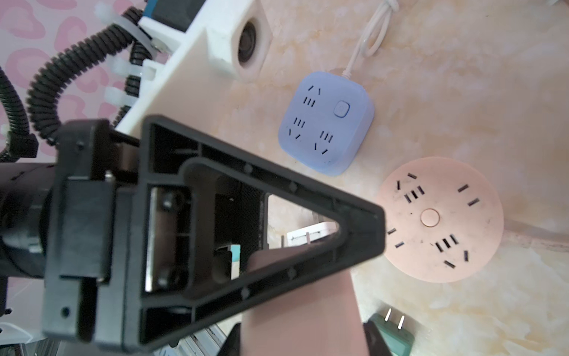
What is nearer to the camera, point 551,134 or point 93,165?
point 93,165

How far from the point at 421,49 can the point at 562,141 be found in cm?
14.7

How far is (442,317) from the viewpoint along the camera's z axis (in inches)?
8.23

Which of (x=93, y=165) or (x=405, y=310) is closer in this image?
(x=93, y=165)

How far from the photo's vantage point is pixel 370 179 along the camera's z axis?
10.64 inches

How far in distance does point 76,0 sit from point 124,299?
2.129 ft

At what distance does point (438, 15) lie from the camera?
0.851ft

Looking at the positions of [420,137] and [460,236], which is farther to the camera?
[420,137]

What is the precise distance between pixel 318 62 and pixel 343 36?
0.04m

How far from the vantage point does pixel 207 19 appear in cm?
10.7

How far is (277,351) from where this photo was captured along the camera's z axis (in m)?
0.07

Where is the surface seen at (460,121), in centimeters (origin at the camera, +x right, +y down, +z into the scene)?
(16.8, -4.9, 23.0)

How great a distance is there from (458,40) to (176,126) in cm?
28.2

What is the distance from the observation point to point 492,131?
0.21 meters

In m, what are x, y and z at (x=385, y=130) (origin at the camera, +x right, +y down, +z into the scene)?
(0.112, -0.048, 0.270)

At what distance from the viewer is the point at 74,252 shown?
0.267 feet

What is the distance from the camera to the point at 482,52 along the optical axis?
0.753ft

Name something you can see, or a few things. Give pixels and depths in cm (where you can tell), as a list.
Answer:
- white cable [379,21]
- pinkish-tan plug [302,350]
- round pink power strip [441,218]: 20.1 cm
- blue square power strip [327,121]: 27.9 cm
